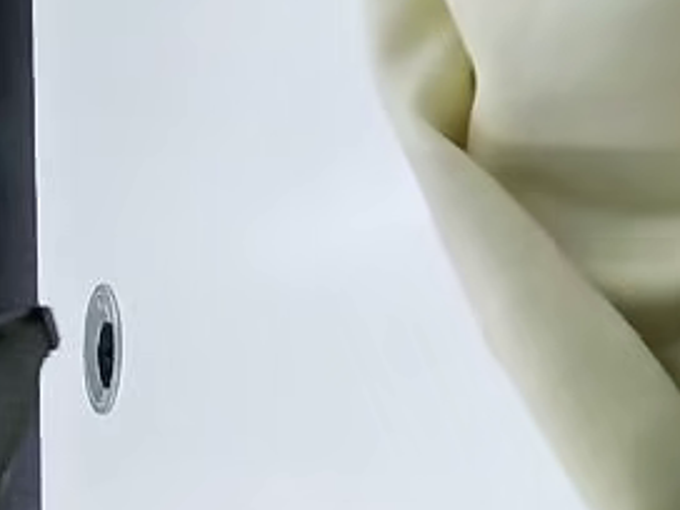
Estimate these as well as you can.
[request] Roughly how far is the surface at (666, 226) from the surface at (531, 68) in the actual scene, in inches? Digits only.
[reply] 1.1
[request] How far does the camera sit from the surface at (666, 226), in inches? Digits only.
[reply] 3.9
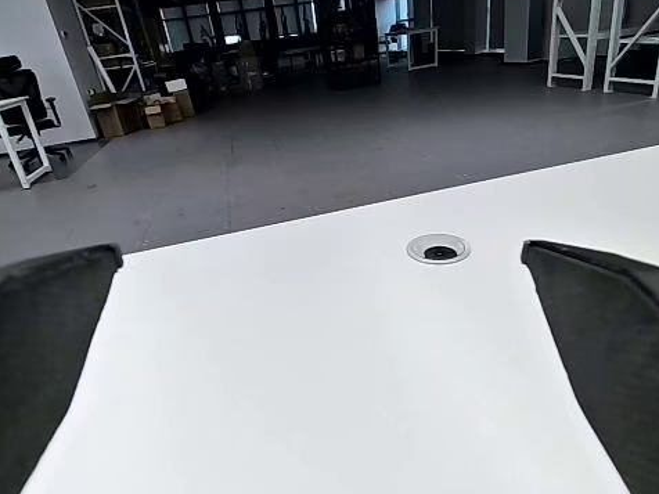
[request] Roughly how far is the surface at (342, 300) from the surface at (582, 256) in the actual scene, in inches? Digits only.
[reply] 12.2
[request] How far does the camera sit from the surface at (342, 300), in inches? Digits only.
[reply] 14.9
